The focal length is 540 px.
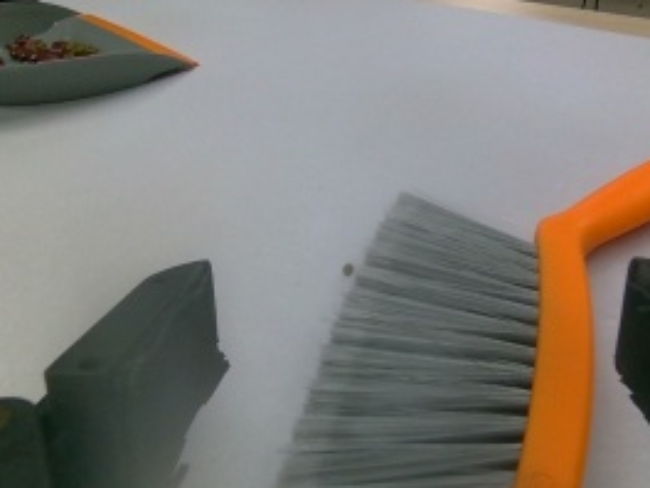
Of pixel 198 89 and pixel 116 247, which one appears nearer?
pixel 116 247

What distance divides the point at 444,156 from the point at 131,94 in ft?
0.70

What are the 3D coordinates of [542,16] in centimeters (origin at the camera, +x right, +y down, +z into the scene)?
(18.9, -19.7, 45.1)

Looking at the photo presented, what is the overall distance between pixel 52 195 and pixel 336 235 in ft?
0.48

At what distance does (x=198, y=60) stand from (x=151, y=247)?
21.1 cm

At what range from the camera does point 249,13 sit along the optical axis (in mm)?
467

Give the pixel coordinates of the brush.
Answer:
(562, 331)

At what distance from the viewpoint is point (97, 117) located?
1.107 feet

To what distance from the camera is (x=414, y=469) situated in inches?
5.63

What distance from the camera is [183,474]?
0.504ft

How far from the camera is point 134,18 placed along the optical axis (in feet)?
1.59

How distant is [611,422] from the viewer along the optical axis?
148mm

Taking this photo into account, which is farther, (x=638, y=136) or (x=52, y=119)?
(x=52, y=119)

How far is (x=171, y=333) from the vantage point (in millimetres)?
76

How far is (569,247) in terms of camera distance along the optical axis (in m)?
0.18

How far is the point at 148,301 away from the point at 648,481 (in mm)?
135

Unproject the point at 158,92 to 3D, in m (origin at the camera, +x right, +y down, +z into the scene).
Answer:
(-0.107, -0.098, 0.359)

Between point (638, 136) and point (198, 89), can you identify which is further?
point (198, 89)
